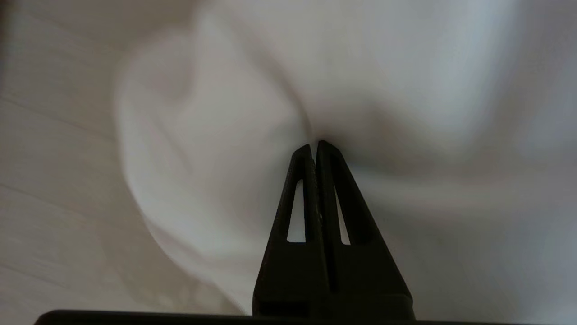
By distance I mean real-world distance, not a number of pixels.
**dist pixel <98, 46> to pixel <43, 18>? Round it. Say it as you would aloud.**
twelve centimetres

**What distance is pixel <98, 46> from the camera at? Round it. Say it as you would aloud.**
sixty-one centimetres

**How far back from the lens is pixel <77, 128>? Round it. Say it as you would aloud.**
sixty-four centimetres

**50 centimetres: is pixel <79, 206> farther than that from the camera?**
yes

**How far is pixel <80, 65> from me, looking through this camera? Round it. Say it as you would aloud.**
sixty-two centimetres

